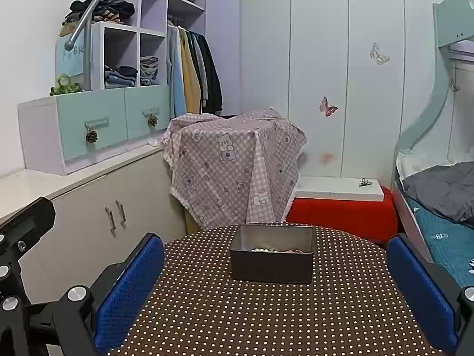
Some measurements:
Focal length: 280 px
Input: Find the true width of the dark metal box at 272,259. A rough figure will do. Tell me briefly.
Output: It's about 14 centimeters across.
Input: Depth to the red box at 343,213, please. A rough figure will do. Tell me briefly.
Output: I'd say 165 centimeters.
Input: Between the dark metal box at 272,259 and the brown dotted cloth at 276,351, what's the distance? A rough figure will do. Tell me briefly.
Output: Straight line: 16 centimeters.
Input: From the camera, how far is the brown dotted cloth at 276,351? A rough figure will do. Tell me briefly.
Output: Somewhere near 31 centimeters.
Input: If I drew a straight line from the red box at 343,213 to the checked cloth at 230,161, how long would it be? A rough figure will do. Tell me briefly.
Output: The distance is about 79 centimeters.
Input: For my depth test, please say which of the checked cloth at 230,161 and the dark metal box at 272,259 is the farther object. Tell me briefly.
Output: The more distant is the checked cloth.
